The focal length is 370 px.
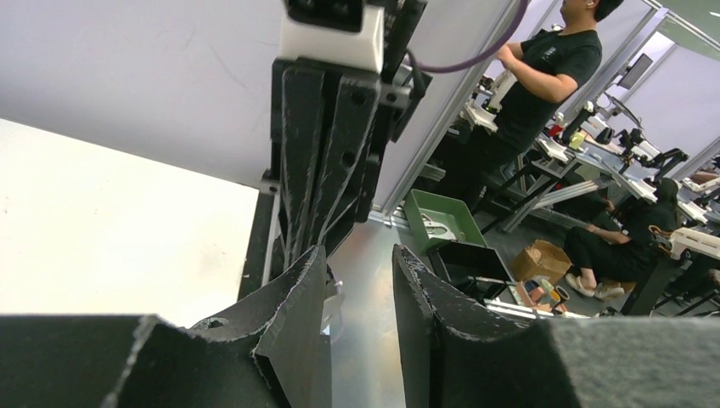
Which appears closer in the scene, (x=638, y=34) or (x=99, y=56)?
(x=99, y=56)

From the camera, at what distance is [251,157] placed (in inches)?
32.94

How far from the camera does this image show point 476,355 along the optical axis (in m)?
0.04

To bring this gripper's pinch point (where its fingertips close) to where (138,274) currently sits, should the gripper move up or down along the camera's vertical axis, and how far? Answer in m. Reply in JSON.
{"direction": "down", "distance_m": 0.086}

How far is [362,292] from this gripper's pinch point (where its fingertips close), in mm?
607

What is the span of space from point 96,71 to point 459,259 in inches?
34.05

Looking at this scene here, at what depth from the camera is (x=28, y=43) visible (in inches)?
25.57

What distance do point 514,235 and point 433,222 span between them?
2.01 meters

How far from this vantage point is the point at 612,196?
9.970 ft

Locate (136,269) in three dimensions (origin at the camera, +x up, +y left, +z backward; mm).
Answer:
(-97, 357, -572)

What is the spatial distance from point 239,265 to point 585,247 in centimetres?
285.3

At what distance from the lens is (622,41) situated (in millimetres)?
2311

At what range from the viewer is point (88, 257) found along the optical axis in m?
0.55

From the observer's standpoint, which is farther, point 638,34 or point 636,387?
point 638,34

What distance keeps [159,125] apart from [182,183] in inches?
5.37

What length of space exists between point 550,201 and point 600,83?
868mm

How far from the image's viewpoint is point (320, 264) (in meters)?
0.12

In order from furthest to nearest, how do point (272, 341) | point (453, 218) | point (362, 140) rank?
point (453, 218), point (362, 140), point (272, 341)

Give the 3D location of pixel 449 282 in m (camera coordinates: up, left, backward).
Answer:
(-0.164, -0.187, -0.809)

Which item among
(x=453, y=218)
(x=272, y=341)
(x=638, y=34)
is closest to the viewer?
(x=272, y=341)

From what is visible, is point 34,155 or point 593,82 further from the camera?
point 593,82

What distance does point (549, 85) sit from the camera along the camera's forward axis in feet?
5.20

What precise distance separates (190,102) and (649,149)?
319.4cm

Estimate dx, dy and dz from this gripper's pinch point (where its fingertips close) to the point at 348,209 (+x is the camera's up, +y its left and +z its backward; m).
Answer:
(0.017, 0.009, -0.095)

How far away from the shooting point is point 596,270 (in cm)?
275.7

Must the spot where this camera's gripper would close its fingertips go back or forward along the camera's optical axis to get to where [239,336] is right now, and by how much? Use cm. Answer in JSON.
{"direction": "back", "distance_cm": 8.6}

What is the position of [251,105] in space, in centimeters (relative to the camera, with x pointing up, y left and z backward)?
(21.1, 23.3, -76.1)
